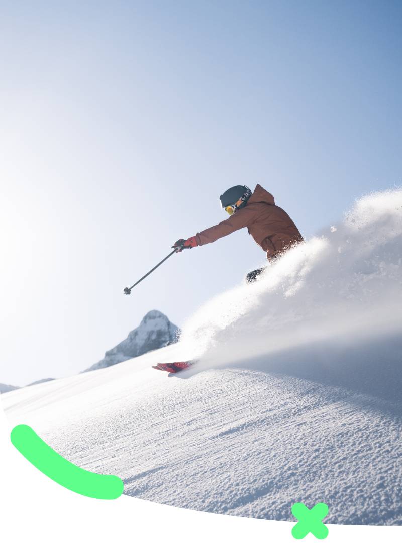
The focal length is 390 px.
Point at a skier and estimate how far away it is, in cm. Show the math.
Position in the image: (255, 220)
Opposite edges: (178, 240), (295, 225)
Apparent span = sqrt((295 - 178)**2 + (240 - 225)**2) = 118 px
Real span ~ 112.3 cm
Distance = focal length * real span / apparent span = 390 * 112.3 / 118 = 371.2 cm
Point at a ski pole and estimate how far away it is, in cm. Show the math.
Position in the image: (129, 289)
Opposite edges: (124, 293), (176, 249)
Apparent span = sqrt((176 - 124)**2 + (293 - 249)**2) = 68 px
Real span ~ 74.1 cm
Distance = focal length * real span / apparent span = 390 * 74.1 / 68 = 425.0 cm
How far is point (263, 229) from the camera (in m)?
3.671
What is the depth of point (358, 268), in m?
2.497
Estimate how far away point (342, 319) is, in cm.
244.2
